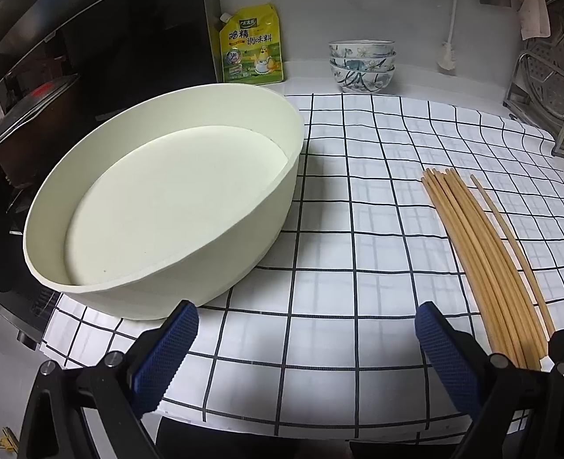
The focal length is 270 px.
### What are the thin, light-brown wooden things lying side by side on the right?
Wooden sticks, likely chopsticks

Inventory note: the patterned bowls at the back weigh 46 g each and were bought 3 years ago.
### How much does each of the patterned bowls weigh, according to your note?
46 g

### Using depth, how far is the spot at (188,268) from the cream oval tub @ (167,205), in centimeters? Number only.
12.7

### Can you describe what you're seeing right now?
I see a kitchen counter with a white grid-patterned cloth holding a large cream tub and a bunch of wooden sticks, with a yellow pouch and stacked bowls at the back and my gripper's fingers in front.

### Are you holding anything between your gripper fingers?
No, there is nothing between my fingers.

### what depth is the spot at (279,191) at
I need it in centimeters. Number only.
16.4

### the depth at the yellow seasoning pouch @ (253,45), in centimeters? Number only.
45.3

